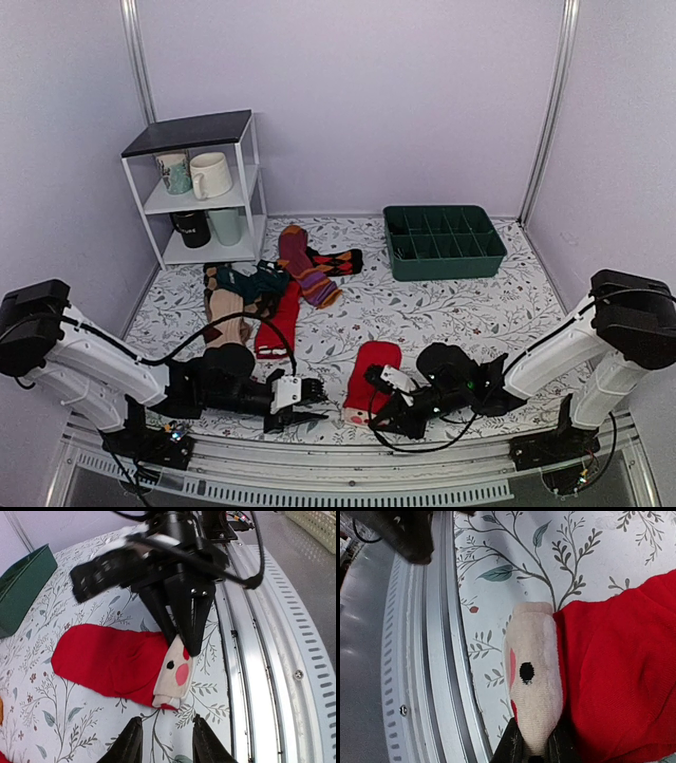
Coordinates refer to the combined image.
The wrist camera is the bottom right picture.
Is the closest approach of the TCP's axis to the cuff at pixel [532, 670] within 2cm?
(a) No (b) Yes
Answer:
a
